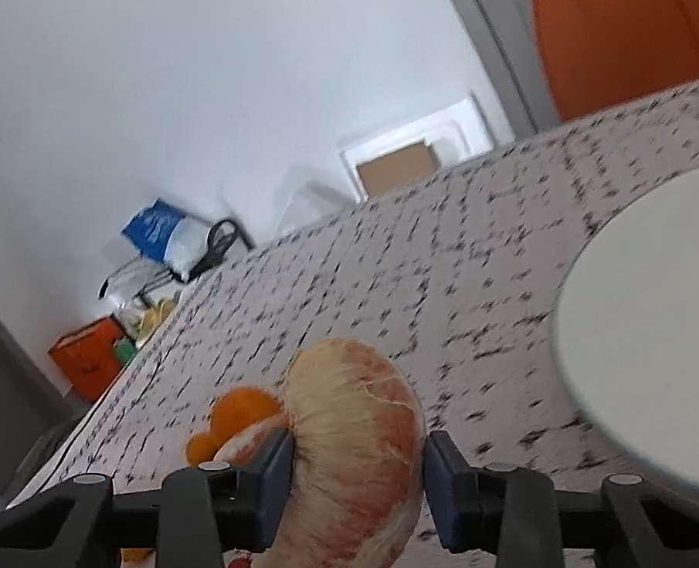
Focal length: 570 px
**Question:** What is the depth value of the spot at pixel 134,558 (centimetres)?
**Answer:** 27.1 centimetres

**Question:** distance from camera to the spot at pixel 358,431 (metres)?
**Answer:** 0.128 metres

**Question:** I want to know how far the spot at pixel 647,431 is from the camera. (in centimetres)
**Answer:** 16.1 centimetres

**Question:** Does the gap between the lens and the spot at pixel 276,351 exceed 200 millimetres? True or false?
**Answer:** true

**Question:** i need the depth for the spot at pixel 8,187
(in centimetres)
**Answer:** 220.0 centimetres

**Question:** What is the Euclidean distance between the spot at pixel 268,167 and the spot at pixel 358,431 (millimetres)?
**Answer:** 1871 millimetres

